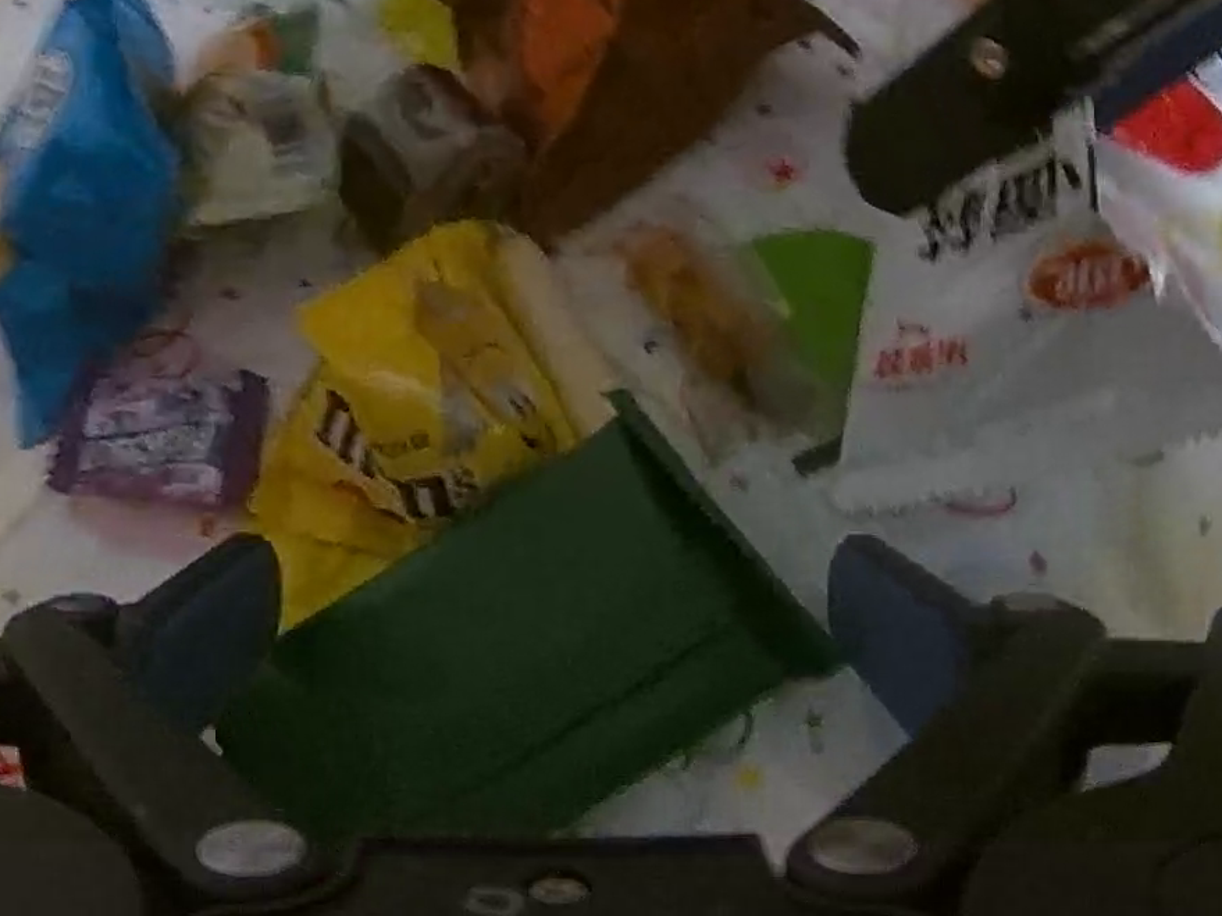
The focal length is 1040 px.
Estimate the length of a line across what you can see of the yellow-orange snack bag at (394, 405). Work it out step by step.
Actual size ~ 5.5 cm
Endpoints: (255, 491), (520, 329)
Apparent size = sqrt((520 - 255)**2 + (491 - 329)**2) = 311 px
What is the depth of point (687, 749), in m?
0.149
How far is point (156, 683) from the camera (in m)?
0.101
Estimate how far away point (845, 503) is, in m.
0.168
